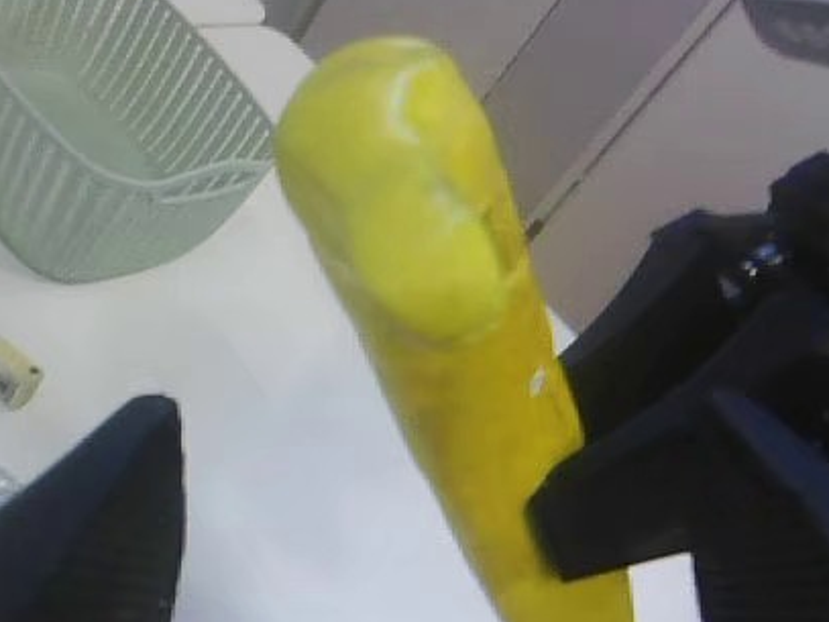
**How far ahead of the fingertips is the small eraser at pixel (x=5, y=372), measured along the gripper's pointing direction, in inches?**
12.2in or so.

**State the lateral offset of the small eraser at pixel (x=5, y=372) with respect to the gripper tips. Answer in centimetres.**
It's 19.9cm left.

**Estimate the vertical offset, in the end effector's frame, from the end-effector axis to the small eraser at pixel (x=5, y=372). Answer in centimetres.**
It's 17.2cm down in the gripper's frame.

